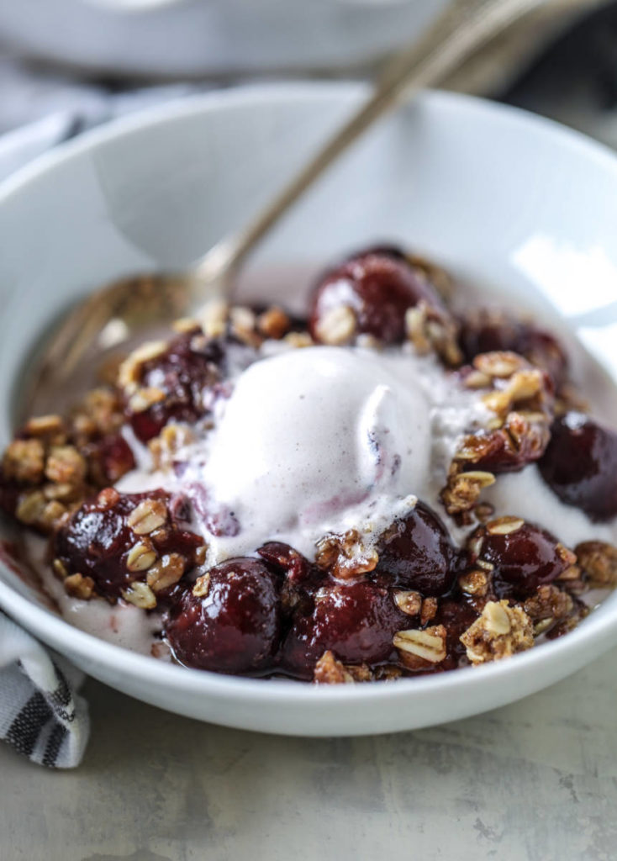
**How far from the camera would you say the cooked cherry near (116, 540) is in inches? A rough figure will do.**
10 inches

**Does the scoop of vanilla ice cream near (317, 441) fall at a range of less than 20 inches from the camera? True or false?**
true

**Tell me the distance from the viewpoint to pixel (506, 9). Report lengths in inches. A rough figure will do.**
13 inches

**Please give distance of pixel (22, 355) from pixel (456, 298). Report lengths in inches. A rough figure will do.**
4 inches

